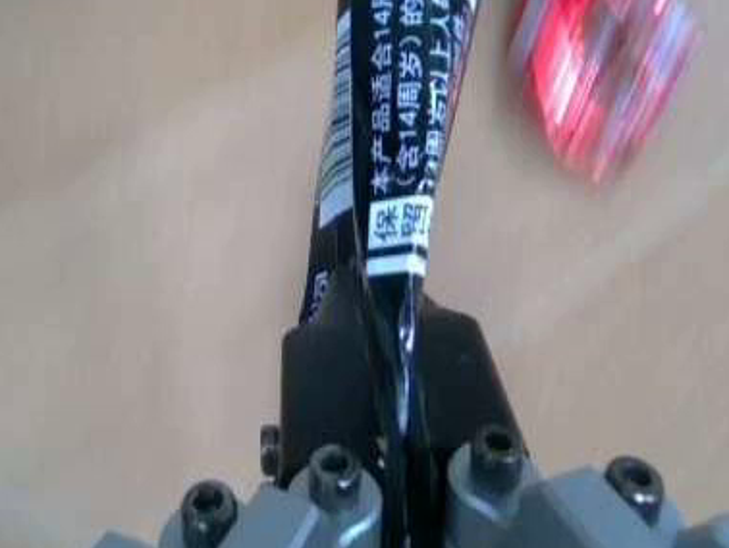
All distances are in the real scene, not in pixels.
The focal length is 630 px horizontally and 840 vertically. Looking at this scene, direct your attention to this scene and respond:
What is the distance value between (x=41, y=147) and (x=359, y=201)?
237 millimetres

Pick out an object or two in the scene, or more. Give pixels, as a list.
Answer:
- wrapper [400,82]

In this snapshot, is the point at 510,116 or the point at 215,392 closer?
the point at 215,392

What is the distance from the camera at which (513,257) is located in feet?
0.907

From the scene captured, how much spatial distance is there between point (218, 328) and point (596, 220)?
0.558 feet

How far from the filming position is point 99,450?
231 millimetres

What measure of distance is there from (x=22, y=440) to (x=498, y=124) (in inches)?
9.34

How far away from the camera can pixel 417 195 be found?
11.8 cm

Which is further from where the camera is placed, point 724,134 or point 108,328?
point 724,134

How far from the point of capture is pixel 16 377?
0.242 m

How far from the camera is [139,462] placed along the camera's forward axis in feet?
0.756

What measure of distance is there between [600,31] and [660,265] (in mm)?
79

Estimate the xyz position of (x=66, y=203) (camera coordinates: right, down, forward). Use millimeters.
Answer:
(-140, -25, 279)

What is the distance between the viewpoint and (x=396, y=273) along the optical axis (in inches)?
4.64

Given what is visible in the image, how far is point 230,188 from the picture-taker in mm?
287

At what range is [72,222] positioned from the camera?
27.5 centimetres

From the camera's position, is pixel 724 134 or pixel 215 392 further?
pixel 724 134

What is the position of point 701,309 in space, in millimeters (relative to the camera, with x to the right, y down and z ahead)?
(138, 11, 270)
